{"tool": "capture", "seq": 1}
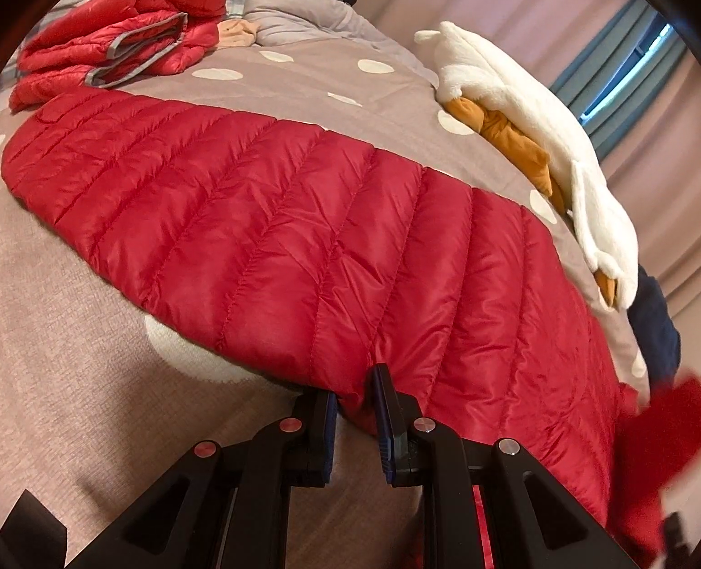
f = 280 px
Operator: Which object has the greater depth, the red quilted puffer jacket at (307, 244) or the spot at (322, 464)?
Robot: The red quilted puffer jacket at (307, 244) is further.
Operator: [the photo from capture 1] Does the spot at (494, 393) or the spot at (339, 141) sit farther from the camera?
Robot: the spot at (339, 141)
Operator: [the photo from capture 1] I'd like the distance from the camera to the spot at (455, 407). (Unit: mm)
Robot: Roughly 100 millimetres from the viewpoint.
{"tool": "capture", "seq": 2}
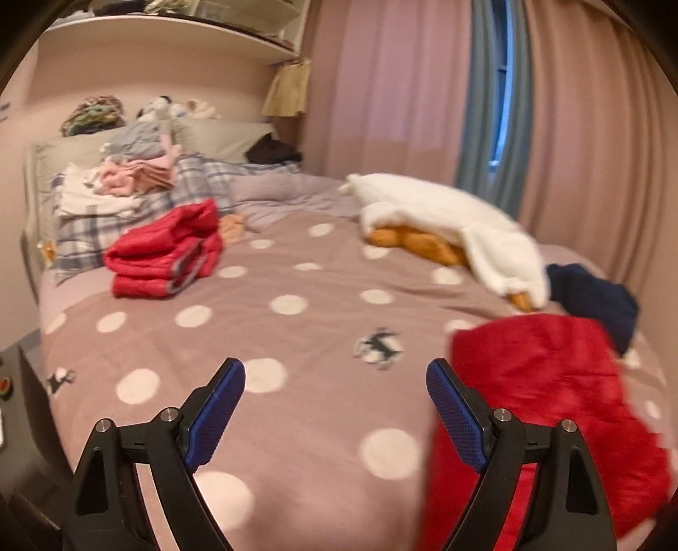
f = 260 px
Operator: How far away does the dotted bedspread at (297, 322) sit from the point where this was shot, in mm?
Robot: Maybe 443 millimetres.
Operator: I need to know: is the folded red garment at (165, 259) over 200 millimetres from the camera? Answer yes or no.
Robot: yes
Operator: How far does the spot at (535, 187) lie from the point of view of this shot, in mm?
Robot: It's about 907 millimetres away.
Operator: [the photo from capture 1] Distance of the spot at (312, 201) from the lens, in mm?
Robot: The depth is 123 millimetres.
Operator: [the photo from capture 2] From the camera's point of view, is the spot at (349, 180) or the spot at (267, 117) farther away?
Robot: The spot at (267, 117) is further.
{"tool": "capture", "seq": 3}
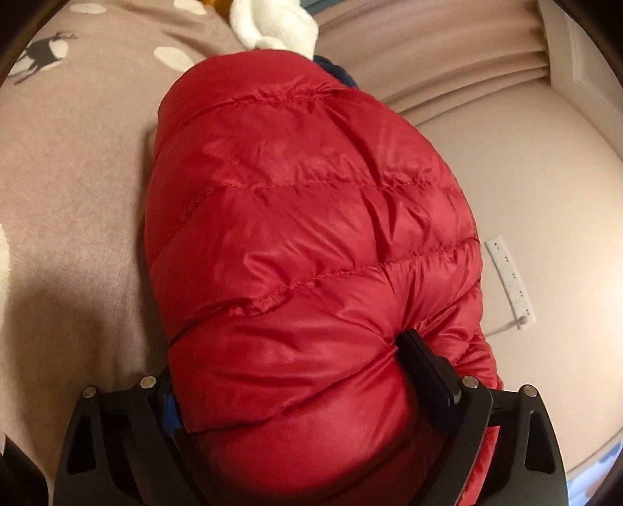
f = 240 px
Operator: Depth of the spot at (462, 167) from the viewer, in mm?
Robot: The depth is 948 millimetres.
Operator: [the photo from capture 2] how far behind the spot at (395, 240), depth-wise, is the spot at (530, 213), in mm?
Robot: It's 294 millimetres deeper.
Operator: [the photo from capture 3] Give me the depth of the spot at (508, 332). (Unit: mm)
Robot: About 664 millimetres from the camera.
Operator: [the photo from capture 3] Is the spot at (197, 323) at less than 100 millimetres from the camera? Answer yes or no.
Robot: yes
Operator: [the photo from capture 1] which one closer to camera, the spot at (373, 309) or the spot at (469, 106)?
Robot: The spot at (373, 309).
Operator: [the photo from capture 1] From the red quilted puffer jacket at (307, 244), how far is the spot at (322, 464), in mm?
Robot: approx 81 millimetres
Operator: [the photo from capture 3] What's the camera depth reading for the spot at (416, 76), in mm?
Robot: About 852 millimetres from the camera.
